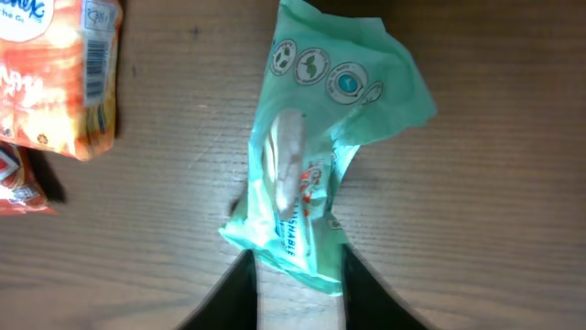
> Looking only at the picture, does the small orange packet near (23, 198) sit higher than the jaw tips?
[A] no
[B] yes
B
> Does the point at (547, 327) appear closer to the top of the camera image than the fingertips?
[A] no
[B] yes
A
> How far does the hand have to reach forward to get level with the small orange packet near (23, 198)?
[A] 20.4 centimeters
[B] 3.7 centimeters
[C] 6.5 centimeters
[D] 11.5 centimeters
C
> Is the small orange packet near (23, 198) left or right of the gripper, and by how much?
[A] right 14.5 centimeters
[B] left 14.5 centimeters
B
